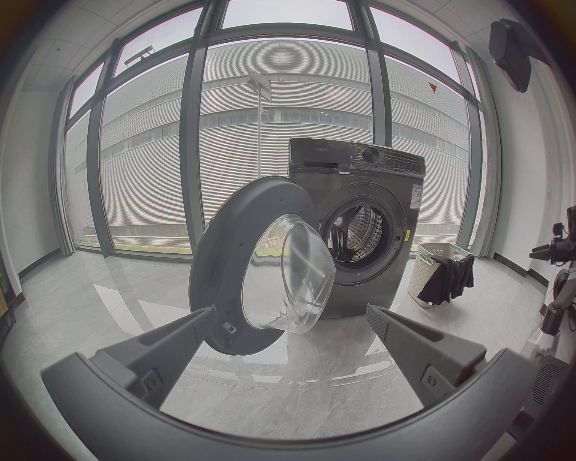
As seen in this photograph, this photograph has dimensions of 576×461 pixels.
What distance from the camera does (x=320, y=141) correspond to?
48.0 centimetres

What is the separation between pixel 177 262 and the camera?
4.186 ft

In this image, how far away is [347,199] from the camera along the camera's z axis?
0.546m

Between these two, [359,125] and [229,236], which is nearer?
[229,236]

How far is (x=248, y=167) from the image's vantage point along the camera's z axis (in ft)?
3.654

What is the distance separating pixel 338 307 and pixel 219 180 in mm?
1190

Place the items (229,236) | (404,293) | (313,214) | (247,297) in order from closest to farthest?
1. (229,236)
2. (247,297)
3. (313,214)
4. (404,293)

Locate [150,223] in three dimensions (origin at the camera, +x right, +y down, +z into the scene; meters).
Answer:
(-1.344, -0.068, 1.220)

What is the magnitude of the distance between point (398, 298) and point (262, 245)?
1.043 metres

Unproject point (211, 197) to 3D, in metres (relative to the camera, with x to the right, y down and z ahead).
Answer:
(-0.619, -0.271, 1.174)

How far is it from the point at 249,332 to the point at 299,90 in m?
1.430

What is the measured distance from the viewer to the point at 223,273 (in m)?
0.223

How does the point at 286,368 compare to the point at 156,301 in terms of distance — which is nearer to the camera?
the point at 286,368

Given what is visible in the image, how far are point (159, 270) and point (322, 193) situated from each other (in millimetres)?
1487

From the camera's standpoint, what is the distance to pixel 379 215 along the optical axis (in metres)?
0.597

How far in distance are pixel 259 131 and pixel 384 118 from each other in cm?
92.9

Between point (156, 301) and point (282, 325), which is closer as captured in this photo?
point (282, 325)

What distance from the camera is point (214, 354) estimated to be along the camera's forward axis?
0.530 m

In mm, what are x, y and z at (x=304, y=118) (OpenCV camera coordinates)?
(129, -830, 1002)

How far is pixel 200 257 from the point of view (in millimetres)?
209

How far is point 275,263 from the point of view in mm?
284

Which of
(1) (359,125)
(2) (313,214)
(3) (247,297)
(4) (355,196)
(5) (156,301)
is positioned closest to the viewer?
(3) (247,297)

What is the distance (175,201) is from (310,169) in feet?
4.107
